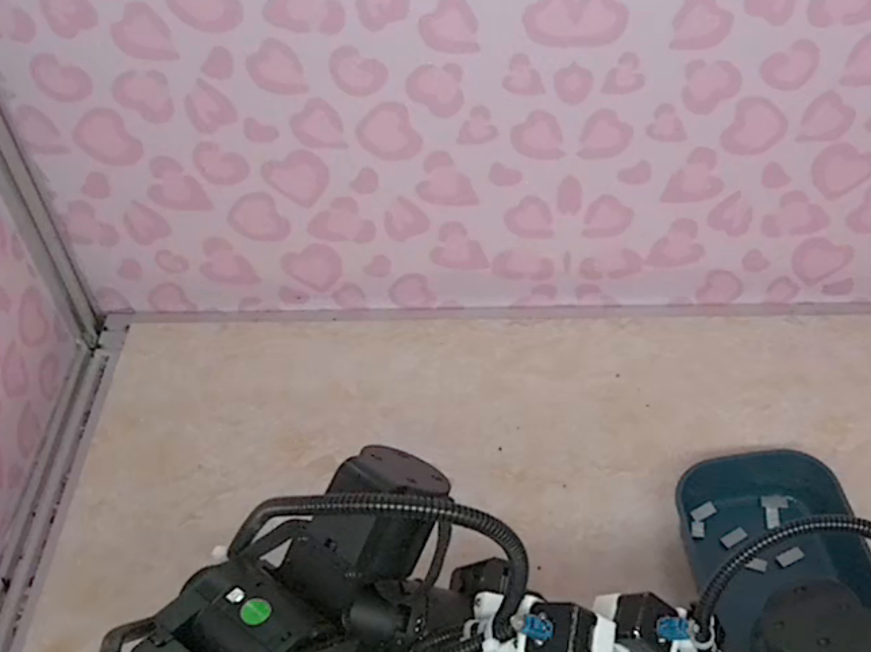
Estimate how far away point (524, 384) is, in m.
1.169
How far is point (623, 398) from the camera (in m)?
1.157
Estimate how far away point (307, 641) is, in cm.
51.3
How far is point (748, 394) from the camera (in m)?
1.158
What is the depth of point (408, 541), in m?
0.569
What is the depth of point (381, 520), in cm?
54.8
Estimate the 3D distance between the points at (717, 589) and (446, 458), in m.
0.550
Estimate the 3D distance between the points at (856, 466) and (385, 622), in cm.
67.3
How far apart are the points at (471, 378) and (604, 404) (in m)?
0.157
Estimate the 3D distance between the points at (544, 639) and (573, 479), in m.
0.533
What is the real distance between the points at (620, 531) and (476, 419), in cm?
21.5
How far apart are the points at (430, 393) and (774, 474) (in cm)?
39.8
